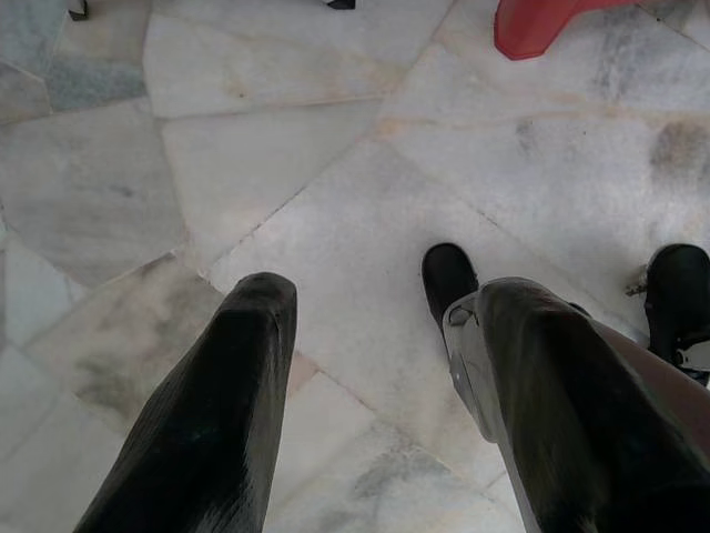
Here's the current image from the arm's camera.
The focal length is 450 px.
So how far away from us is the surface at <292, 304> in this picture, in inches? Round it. ~4 inches
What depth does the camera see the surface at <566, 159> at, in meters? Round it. ~0.62 meters
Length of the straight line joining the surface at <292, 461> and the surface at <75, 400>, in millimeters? ~382 millimeters
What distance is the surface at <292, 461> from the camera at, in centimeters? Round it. ~70 centimeters
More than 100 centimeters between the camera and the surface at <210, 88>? No
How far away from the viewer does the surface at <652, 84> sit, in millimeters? ~599 millimeters
